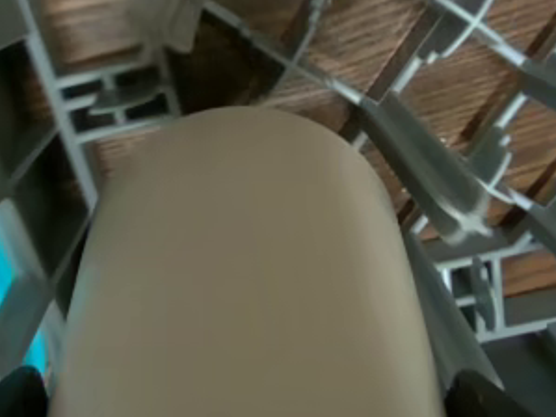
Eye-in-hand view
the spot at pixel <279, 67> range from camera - 19.6 centimeters
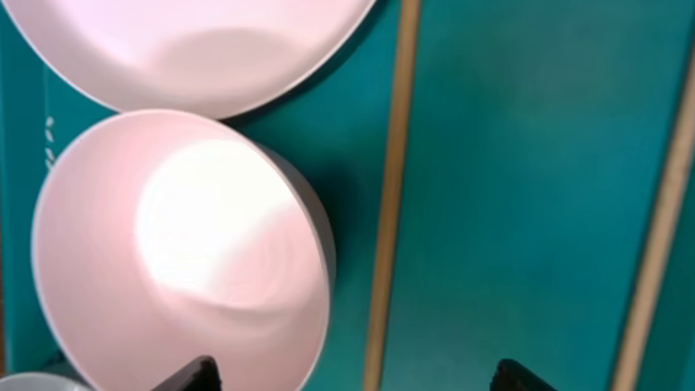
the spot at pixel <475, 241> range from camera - 18.5 centimeters
